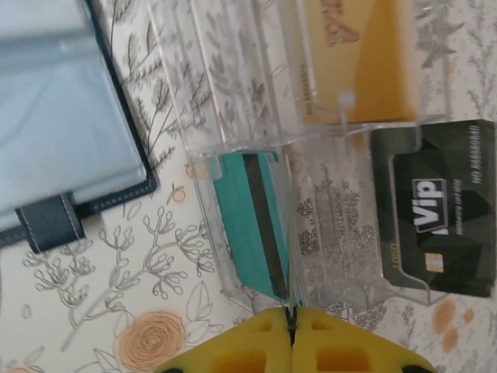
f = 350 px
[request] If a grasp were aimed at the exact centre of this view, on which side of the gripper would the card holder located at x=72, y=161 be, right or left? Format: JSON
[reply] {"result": "left"}
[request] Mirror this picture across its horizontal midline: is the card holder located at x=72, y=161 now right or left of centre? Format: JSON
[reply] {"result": "left"}
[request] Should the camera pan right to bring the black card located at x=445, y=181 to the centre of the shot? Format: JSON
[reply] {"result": "yes"}
